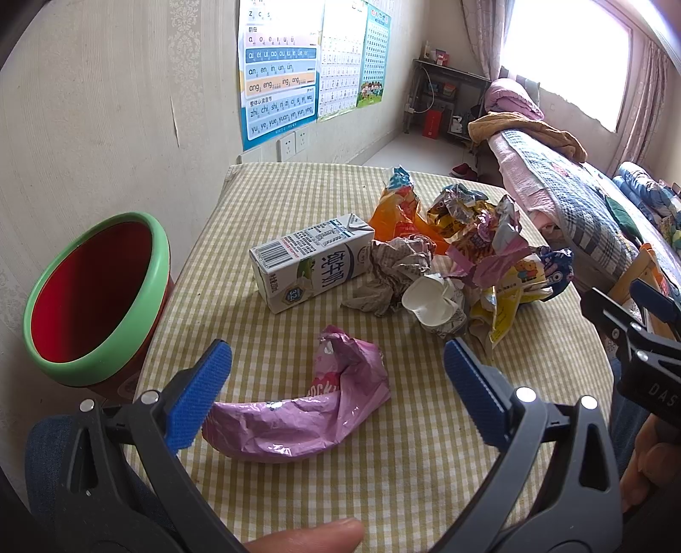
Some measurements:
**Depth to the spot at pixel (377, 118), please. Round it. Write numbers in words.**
one hundred forty-seven centimetres

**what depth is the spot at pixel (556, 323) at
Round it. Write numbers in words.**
twenty-four centimetres

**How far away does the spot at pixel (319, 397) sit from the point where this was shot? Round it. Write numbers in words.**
fifteen centimetres

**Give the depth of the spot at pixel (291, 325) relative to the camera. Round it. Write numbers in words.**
twenty-two centimetres

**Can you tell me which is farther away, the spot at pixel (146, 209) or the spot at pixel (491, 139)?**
the spot at pixel (491, 139)

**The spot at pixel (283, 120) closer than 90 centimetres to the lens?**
yes

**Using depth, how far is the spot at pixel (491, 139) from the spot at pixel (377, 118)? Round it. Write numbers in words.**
seventy-two centimetres

